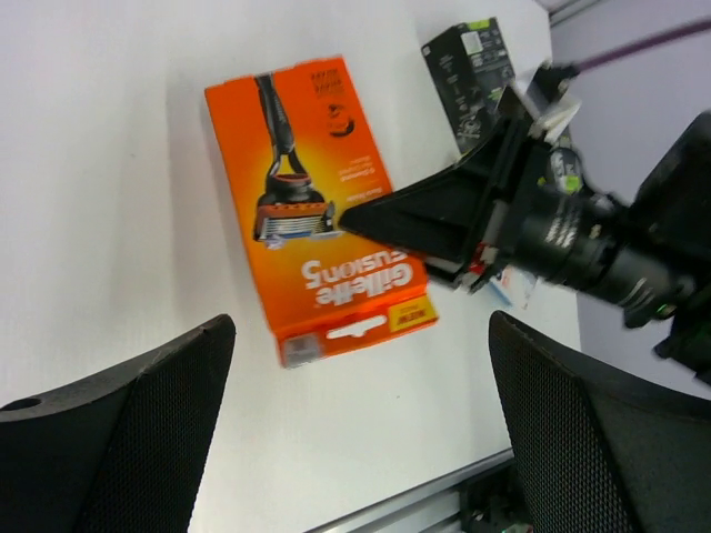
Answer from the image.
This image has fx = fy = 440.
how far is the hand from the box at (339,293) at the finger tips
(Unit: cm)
about 10.7 cm

